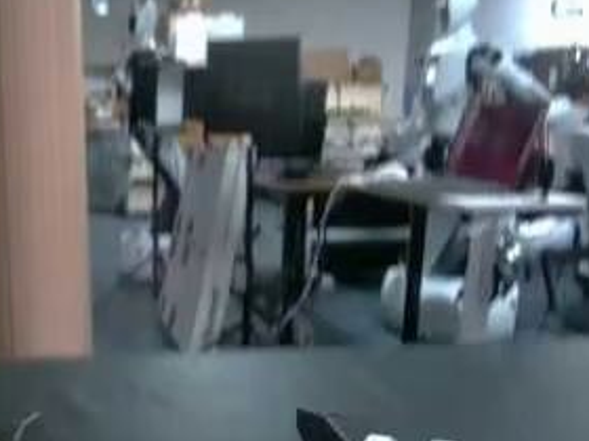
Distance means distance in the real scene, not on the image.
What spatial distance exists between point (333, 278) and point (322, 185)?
1.920m

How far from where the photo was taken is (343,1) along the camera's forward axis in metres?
6.586

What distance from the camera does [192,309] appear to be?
274.1 centimetres

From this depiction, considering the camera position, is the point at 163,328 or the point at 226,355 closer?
the point at 226,355

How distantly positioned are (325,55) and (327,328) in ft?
12.807

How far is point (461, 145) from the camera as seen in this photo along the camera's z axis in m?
2.191

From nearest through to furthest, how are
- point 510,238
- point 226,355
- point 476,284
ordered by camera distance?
point 226,355
point 476,284
point 510,238

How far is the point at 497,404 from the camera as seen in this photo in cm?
60.7

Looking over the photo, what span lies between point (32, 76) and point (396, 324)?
2201mm

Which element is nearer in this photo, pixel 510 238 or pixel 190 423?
pixel 190 423

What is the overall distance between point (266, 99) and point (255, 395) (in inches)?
71.64

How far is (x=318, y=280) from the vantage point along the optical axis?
4.107m

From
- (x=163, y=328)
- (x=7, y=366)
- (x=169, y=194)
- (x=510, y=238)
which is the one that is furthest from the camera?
(x=169, y=194)

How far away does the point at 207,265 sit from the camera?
103.83 inches

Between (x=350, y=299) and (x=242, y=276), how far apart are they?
1281mm

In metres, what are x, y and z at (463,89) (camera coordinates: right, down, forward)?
(0.667, -0.532, 3.080)

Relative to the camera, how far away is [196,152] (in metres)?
2.962

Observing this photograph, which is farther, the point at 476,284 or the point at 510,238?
the point at 510,238

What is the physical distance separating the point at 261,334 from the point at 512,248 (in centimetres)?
90.9

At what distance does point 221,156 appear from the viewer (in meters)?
2.595

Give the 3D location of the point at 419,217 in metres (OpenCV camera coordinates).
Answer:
(0.426, -0.006, 2.615)

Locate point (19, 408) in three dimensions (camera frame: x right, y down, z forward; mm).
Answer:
(-221, 153, 522)

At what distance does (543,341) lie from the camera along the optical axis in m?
0.768
